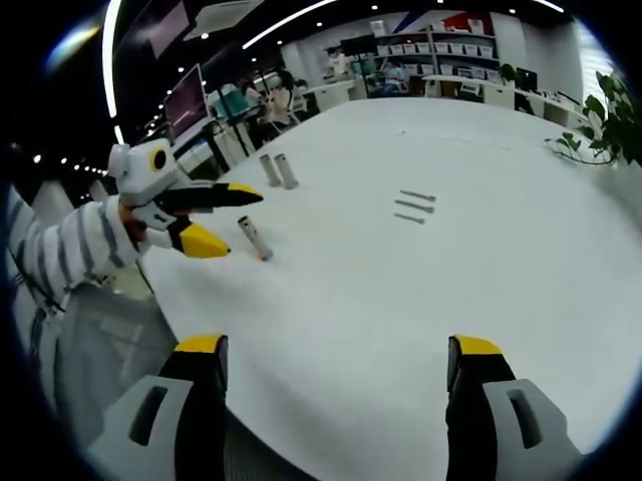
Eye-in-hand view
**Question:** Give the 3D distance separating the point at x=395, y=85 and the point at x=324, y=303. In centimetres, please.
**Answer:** 453.1 cm

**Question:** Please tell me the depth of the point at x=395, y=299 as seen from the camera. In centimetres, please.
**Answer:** 17.6 cm

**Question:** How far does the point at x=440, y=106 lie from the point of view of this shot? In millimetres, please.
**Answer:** 602 mm

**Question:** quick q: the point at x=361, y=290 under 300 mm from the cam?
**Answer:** Yes

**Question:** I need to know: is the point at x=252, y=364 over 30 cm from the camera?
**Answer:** No

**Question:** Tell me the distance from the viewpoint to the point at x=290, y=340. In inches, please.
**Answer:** 6.8 in

